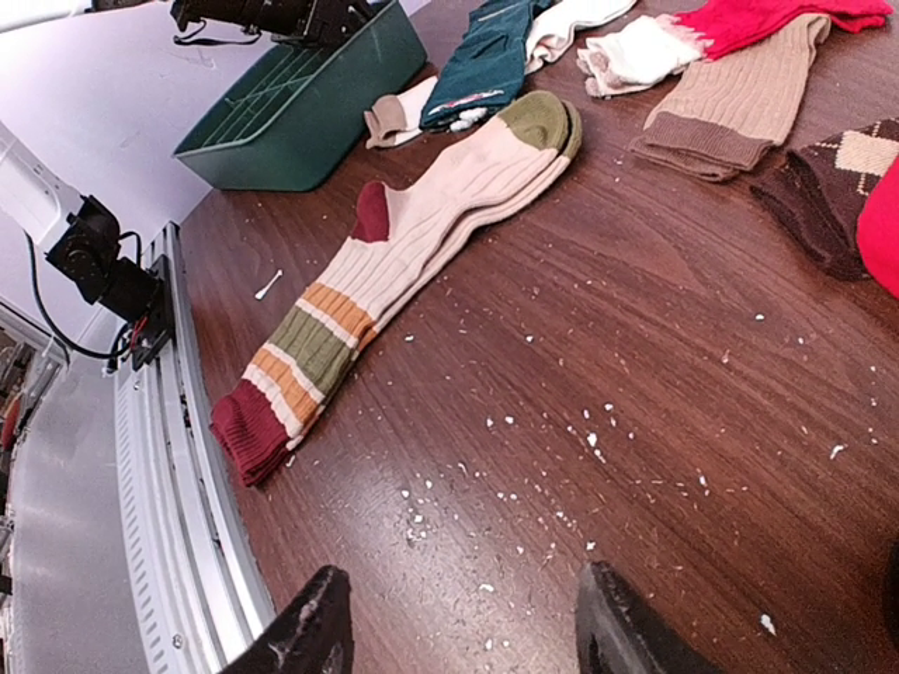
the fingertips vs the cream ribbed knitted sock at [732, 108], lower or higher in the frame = lower
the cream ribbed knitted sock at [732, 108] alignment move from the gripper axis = right: 16.0 cm / up: 11.8 cm
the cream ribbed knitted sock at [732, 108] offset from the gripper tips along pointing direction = 19.7 cm
